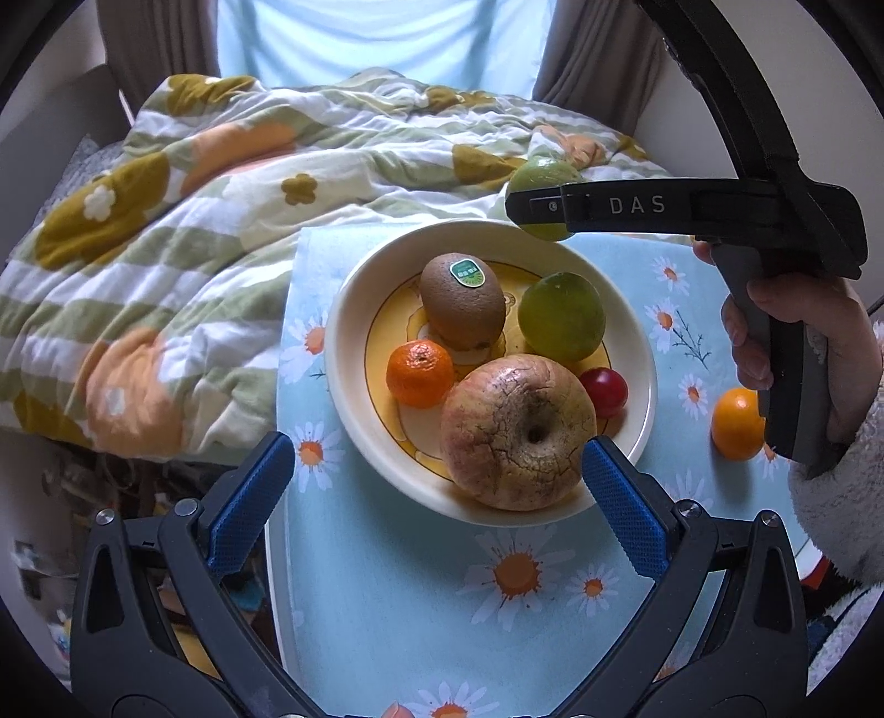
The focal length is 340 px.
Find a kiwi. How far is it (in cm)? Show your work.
Pixel: (468, 307)
Endpoints: (450, 253), (477, 348)
Span in pixels = sqrt((477 - 450)^2 + (348 - 253)^2) = 99 px
Real span ≈ 5.9 cm
Depth = focal length * real span / span in pixels = 340 * 5.9 / 99 = 20.3 cm
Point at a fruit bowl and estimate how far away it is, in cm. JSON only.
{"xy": [375, 312], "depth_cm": 21.2}
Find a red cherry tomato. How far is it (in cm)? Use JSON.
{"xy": [606, 387], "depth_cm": 17.8}
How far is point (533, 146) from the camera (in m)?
0.68
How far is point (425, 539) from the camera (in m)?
0.15
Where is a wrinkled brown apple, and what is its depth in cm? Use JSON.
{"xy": [520, 420], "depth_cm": 12.6}
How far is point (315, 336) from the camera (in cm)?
20.9
